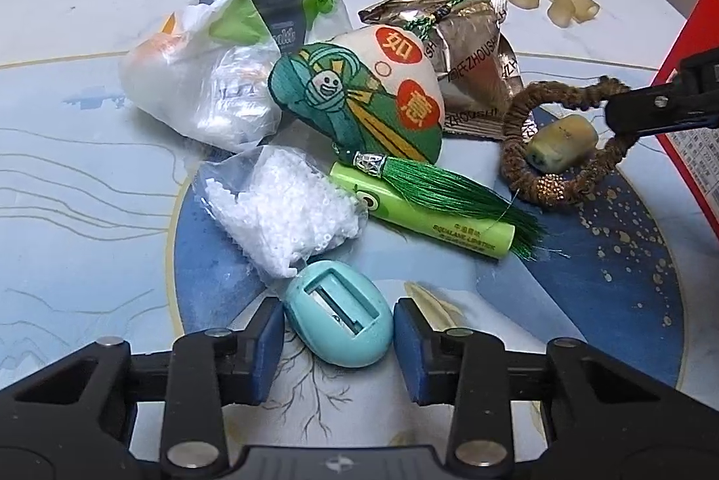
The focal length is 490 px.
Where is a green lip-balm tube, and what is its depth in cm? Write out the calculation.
Position in the image: (491, 239)
Opposite edges: (334, 182), (510, 245)
Span in the image = √((510 − 334)² + (245 − 182)²) = 187 px
Physical span ≈ 7.7 cm
Distance from the camera = focal length × physical span / span in the image = 490 × 7.7 / 187 = 20.2 cm
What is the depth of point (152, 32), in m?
0.276
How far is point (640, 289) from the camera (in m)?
0.202
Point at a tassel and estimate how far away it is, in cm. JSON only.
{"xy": [425, 185], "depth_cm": 19.5}
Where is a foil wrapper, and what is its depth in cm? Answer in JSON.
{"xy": [475, 64], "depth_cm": 23.4}
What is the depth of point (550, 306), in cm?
19.1
